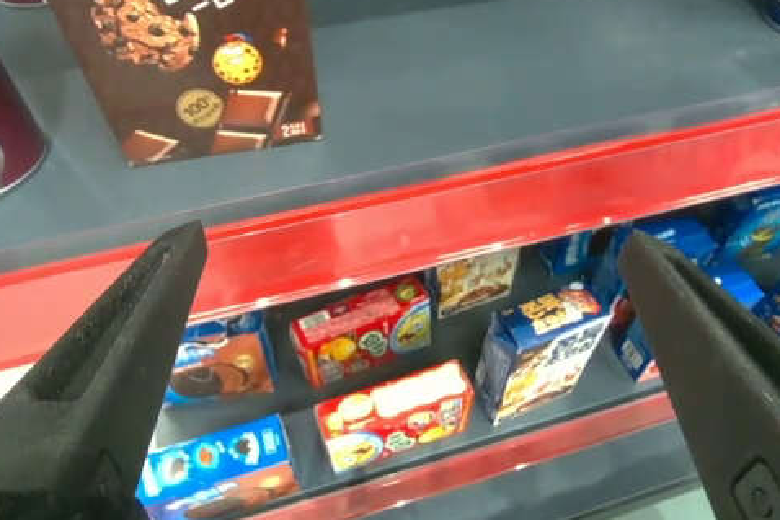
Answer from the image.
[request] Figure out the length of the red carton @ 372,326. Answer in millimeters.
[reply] In real life, the red carton @ 372,326 is about 156 millimeters long.
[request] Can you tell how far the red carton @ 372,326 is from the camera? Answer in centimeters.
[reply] The red carton @ 372,326 is at a depth of 60 centimeters.
